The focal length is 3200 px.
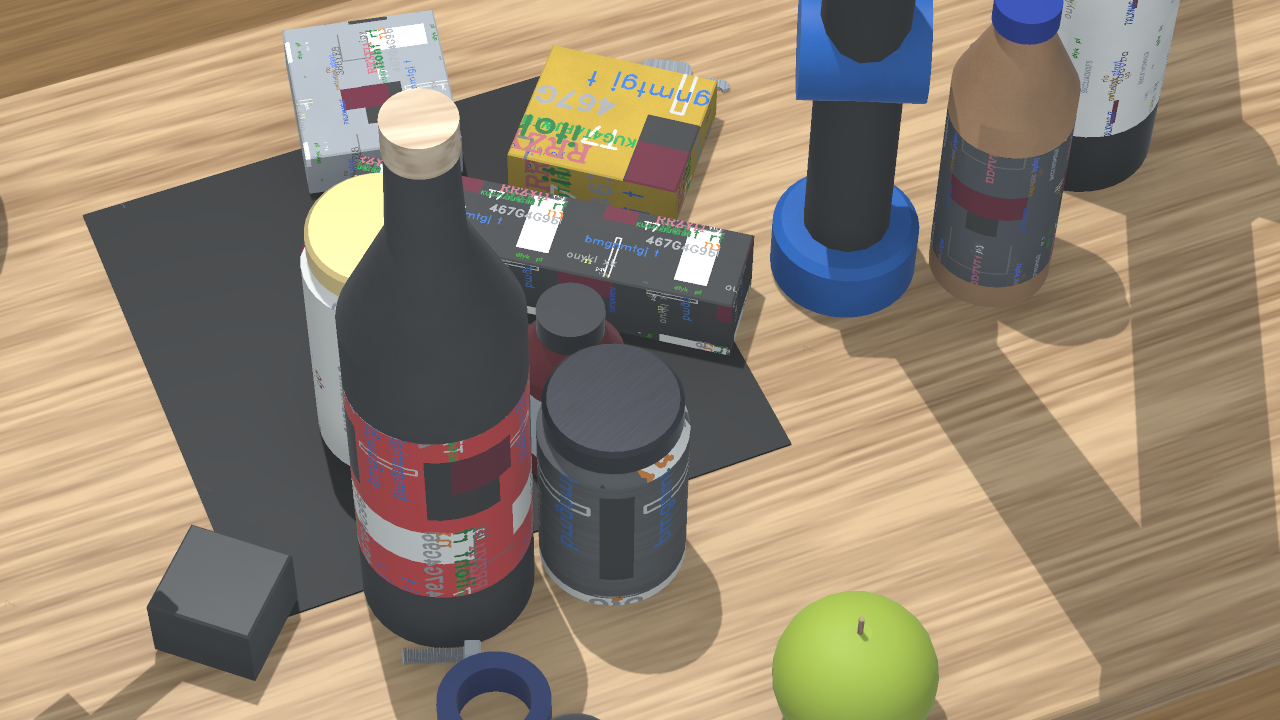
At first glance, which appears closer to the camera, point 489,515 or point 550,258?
point 489,515

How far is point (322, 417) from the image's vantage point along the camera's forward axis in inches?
56.43

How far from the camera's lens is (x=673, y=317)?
1.48 meters

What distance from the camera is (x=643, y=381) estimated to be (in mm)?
1336

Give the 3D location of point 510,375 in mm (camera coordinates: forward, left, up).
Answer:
(1262, 51, -6)

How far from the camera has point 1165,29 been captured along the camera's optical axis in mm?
1484

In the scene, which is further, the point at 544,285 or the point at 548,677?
the point at 544,285

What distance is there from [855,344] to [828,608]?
0.20m

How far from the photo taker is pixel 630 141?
60.43 inches

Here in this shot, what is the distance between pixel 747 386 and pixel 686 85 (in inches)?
6.62

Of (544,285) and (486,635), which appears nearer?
(486,635)

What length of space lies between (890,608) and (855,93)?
8.93 inches

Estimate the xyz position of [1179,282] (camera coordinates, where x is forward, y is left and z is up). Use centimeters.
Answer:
(152.0, -25.6, 3.7)

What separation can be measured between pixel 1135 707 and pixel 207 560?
40.8 centimetres

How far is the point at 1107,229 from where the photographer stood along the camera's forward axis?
154.0 centimetres

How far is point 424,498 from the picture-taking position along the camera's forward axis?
1300 millimetres

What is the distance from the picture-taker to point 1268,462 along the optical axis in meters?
1.46
